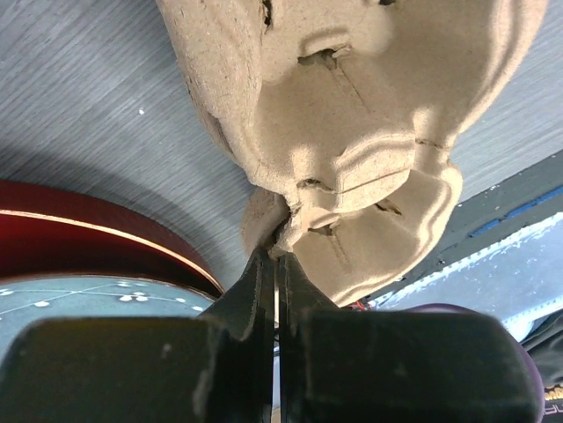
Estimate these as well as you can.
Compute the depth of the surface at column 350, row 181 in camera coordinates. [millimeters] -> 117 millimeters
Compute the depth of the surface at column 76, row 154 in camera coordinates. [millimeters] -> 162 millimeters
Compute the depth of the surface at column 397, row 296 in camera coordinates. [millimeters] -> 395 millimeters
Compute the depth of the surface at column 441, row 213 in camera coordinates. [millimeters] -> 152 millimeters
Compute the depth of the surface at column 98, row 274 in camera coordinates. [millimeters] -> 180 millimeters
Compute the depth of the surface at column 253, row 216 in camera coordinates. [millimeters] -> 154 millimeters
